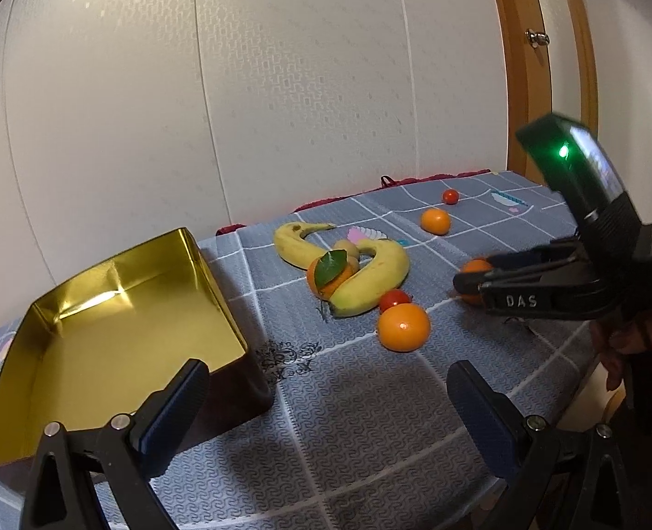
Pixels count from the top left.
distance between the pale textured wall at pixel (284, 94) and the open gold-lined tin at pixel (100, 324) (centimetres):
43.4
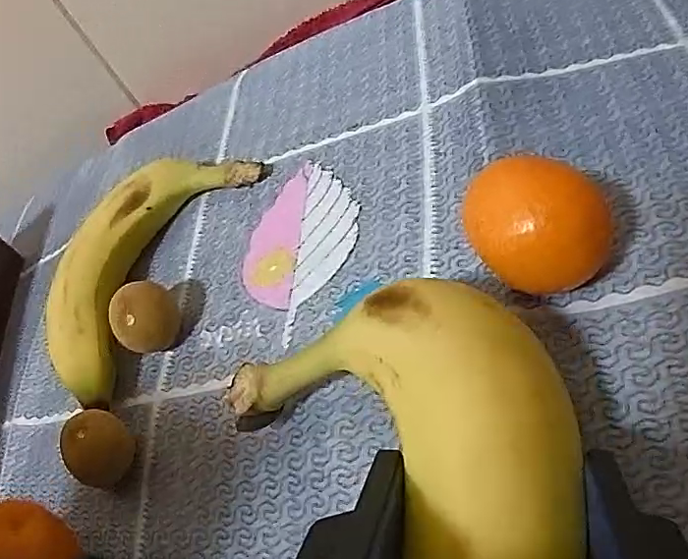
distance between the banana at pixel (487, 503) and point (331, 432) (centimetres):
7.3
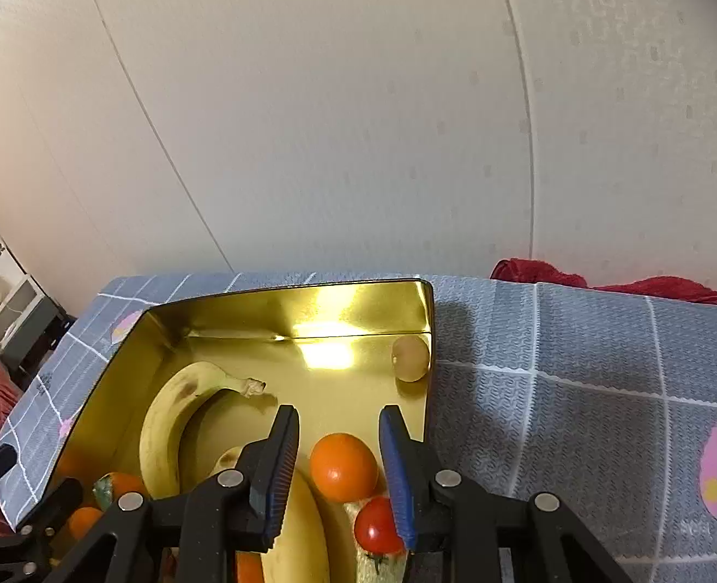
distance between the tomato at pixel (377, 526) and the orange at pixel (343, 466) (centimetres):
3.5
